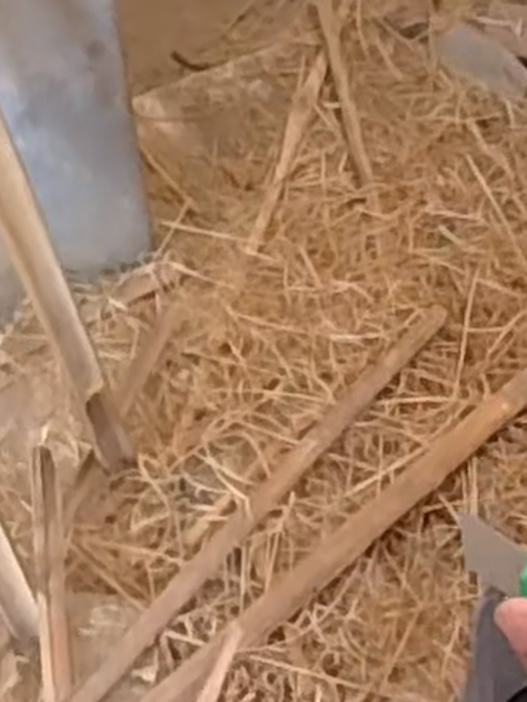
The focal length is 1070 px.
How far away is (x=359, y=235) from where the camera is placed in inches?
45.36

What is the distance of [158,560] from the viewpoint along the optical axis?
3.158 feet

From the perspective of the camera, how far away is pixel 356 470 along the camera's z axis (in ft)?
3.265

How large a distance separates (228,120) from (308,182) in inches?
5.21

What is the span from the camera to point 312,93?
1.271 metres

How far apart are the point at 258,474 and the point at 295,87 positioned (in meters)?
0.518

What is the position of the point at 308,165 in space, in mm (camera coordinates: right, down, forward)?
(51, -208, 1214)

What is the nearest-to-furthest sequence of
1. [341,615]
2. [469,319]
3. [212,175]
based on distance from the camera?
[341,615] → [469,319] → [212,175]

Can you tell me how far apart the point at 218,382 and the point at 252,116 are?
0.365m

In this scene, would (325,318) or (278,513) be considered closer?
(278,513)

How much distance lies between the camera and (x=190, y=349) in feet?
3.567

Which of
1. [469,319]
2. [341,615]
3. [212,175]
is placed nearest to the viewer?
[341,615]

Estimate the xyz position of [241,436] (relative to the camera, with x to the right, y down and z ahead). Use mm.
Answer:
(-21, 82, 1013)

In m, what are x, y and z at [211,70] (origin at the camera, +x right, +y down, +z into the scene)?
(-0.062, -0.335, 1.292)

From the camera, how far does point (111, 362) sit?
109.2cm

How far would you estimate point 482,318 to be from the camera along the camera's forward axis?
1086 millimetres

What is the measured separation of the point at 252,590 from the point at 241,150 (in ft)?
1.747

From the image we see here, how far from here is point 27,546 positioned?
980 mm

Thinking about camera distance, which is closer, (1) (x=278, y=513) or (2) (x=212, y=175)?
(1) (x=278, y=513)

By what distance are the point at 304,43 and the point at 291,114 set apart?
112 mm

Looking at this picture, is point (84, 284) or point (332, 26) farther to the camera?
point (332, 26)

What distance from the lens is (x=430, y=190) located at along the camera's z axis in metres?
1.185

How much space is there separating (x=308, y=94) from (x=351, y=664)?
0.672 m
